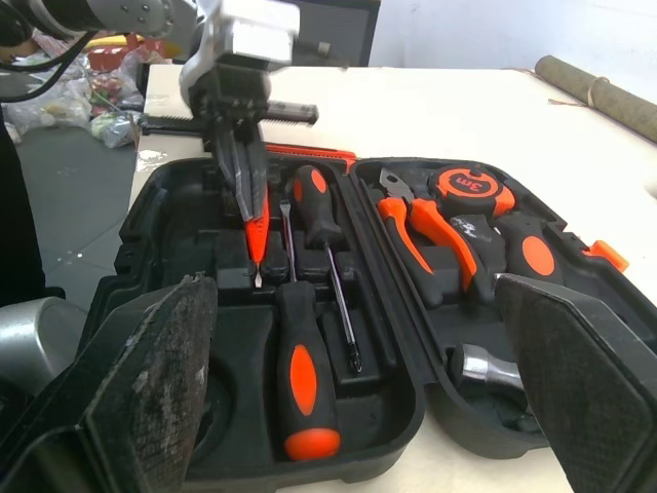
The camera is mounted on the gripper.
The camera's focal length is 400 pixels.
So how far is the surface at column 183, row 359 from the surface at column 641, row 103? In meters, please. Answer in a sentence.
The surface at column 183, row 359 and the surface at column 641, row 103 sit about 0.727 meters from each other.

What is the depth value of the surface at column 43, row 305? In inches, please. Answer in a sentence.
The surface at column 43, row 305 has a depth from the camera of 13.6 inches.

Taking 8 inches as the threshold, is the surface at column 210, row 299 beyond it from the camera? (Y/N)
N

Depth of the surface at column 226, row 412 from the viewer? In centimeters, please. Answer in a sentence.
Relative to the camera, the surface at column 226, row 412 sits at a depth of 16.6 centimeters.

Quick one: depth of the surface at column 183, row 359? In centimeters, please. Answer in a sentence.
The z-distance from the camera to the surface at column 183, row 359 is 7.5 centimeters.

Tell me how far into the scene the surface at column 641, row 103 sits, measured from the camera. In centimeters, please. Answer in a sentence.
Along the camera's viewing axis, the surface at column 641, row 103 is 57.3 centimeters out.

